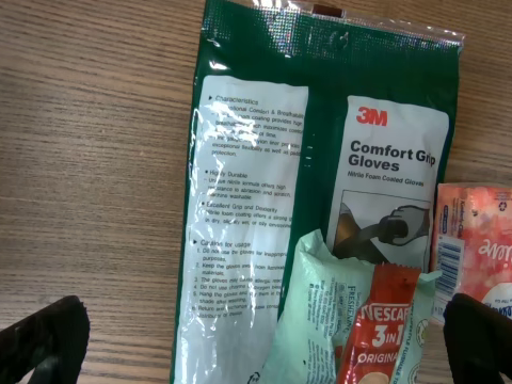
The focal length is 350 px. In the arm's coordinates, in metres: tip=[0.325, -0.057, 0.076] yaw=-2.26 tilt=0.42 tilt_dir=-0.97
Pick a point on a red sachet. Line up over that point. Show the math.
Red sachet: at (376, 337)
Spot straight below the gripper: (247, 255)
Gap right in the image ≈ 0.047 m
Gap up in the image ≈ -0.022 m
Image right, in the arm's axes = (cos(yaw), sin(yaw)) = (cos(-2.26), sin(-2.26)) = (-0.636, -0.772)
Image up, in the arm's axes = (-sin(yaw), cos(yaw)) = (0.772, -0.636)
Move = gap right * image right + gap up * image up = 0.047 * (-0.636, -0.772) + (-0.022) * (0.772, -0.636) = (-0.047, -0.022) m
Goal = tip + move = (0.325, -0.057) + (-0.047, -0.022) = (0.278, -0.079) m
Distance to move = sqrt((-0.047)^2 + (-0.022)^2) = 0.052 m
Lined up before moving (within 0.02 m)? 0.052 >= 0.02, so no
